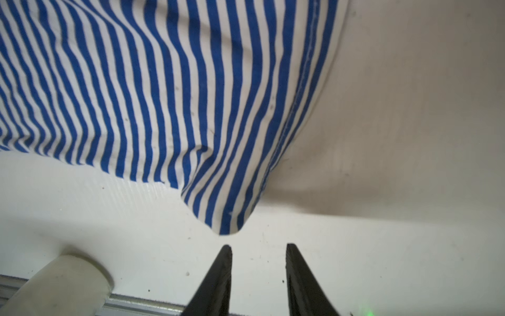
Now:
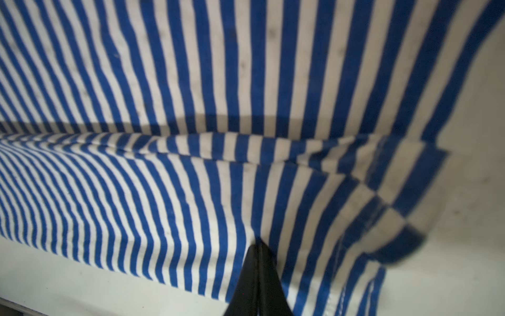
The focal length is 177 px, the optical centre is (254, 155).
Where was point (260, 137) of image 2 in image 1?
moved
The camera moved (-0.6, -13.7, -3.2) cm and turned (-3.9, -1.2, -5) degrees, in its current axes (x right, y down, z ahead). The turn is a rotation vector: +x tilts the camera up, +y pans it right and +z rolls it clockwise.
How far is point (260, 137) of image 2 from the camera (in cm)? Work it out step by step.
Match in image 1: it moved, so can't triangulate
Depth ≈ 7.9 cm
